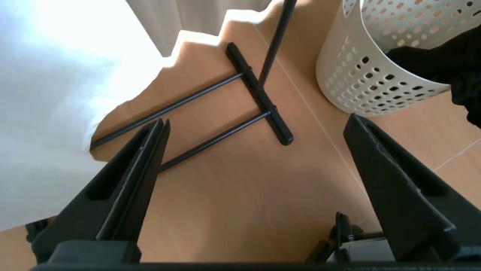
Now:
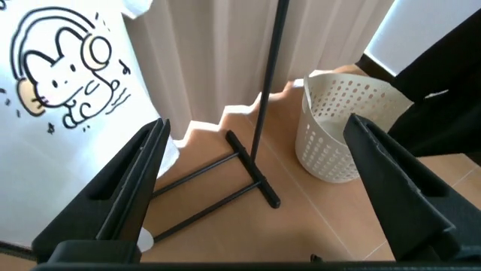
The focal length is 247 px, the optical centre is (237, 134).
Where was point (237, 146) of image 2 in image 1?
[241, 64]
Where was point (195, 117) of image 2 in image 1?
[186, 26]
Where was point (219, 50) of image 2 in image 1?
out of view
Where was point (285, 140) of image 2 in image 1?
[304, 59]
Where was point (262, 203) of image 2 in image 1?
[270, 139]
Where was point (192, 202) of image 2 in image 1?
[182, 136]
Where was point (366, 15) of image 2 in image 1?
out of view
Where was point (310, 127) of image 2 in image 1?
[350, 41]
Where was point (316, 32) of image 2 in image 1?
out of view
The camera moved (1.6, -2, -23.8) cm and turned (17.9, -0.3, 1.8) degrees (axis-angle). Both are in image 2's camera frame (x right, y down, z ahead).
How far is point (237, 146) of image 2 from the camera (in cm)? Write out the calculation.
Same point in image 1: (241, 64)
Lens distortion: small
With the camera's turn undone = (241, 64) rotated by (-17.9, 0.3, -1.8) degrees = (241, 143)
Shift in x = 241 - 237 = 4 px, too small to triangulate
Depth by eye ~ 112.5 cm
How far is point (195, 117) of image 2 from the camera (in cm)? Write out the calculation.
Same point in image 1: (186, 26)
Lens distortion: small
With the camera's turn undone = (186, 26) rotated by (-17.9, 0.3, -1.8) degrees = (189, 111)
Shift in x = 189 - 195 = -6 px, too small to triangulate
Depth by eye ~ 115.5 cm
